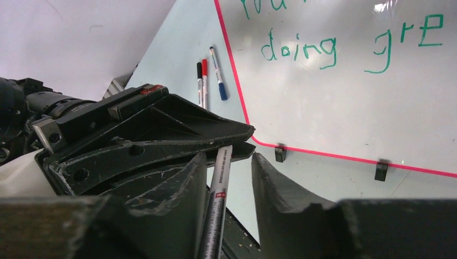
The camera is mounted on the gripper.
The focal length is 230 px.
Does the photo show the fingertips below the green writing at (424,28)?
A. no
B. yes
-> B.
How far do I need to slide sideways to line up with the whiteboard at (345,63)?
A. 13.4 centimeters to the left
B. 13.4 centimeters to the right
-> B.
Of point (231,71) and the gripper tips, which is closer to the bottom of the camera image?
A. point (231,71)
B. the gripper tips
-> B.
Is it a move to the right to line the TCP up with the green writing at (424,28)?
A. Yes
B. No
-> A.
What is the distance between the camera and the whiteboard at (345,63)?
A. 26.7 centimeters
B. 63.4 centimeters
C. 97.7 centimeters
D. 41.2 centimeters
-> A.
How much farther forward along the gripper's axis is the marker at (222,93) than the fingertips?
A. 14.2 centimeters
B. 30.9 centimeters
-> B.
